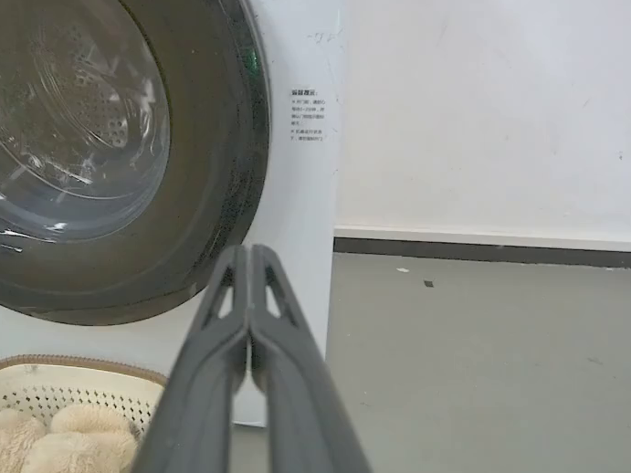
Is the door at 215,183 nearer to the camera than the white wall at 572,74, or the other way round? door
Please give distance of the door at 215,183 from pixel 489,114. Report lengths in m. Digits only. 0.650
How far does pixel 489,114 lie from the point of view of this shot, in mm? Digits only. 878
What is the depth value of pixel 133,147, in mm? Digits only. 467
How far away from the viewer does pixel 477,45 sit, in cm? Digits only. 81.2
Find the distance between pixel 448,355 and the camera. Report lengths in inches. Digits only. 31.8
